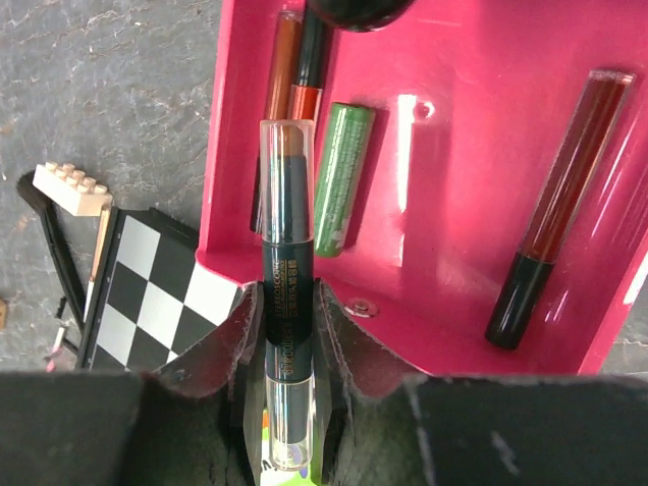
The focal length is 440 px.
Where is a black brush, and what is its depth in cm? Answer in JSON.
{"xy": [35, 198], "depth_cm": 40.6}
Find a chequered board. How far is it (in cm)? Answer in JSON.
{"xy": [169, 300], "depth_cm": 29.7}
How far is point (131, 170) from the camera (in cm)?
36.2
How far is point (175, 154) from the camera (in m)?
0.338
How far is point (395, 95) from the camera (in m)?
0.186
